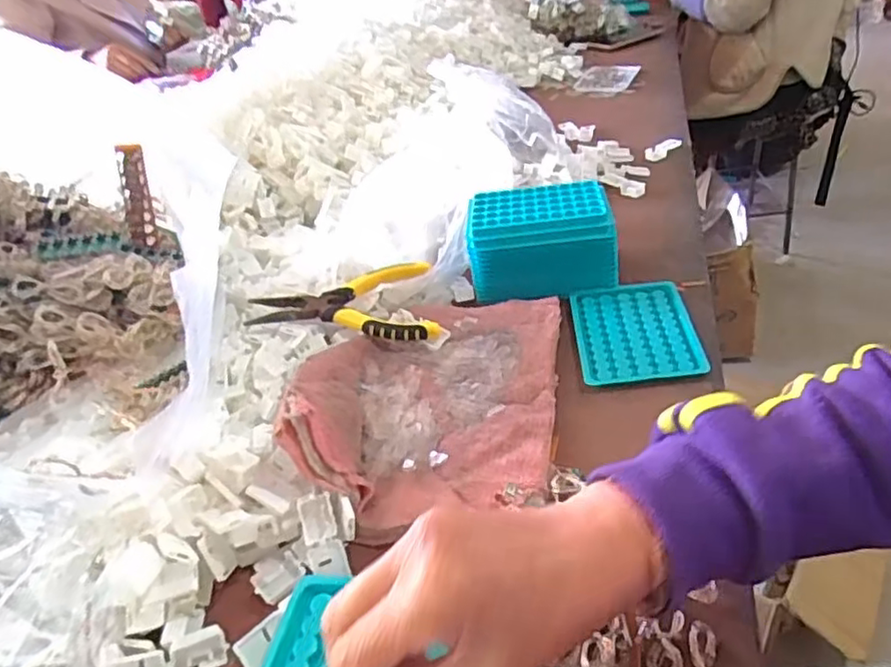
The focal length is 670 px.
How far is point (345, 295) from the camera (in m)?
0.567
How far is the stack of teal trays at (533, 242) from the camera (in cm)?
63.1
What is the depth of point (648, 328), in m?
0.552
